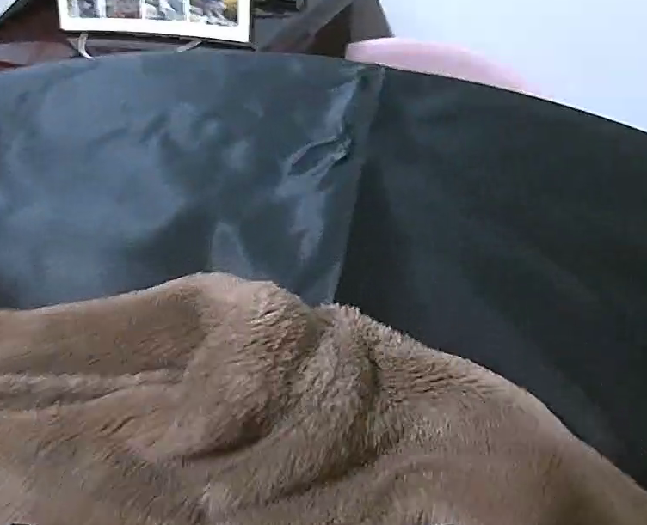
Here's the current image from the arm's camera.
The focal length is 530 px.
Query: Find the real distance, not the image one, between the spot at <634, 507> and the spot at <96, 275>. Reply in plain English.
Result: It comes to 16.9 centimetres.
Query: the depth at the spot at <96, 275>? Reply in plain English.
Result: Its depth is about 16.4 centimetres.
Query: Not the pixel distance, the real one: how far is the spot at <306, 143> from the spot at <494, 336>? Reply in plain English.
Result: About 9.9 centimetres apart.
